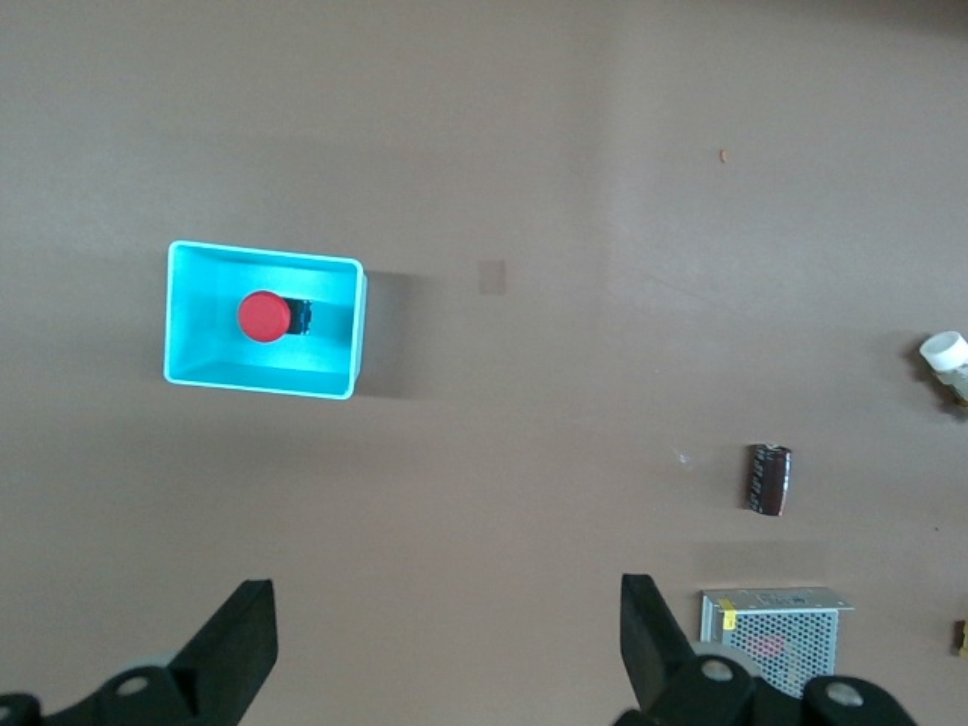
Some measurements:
More than 9 cm wide: is that true of the red button? (yes/no)
No.
What's the depth of the red button in this frame in centimeters?
43.7 cm from the camera.
